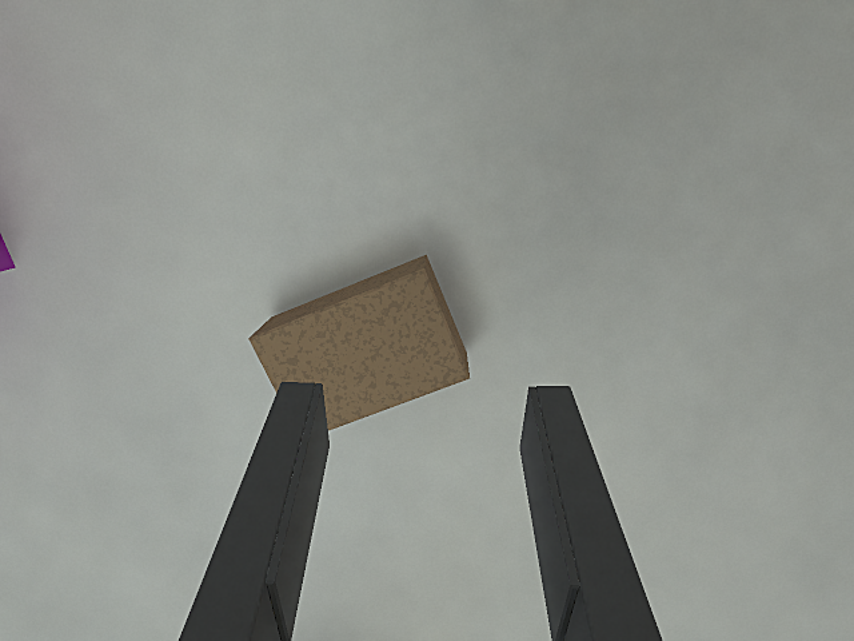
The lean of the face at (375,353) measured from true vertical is 90°.
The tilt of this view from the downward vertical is 16°.
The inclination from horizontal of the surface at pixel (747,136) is 0°.
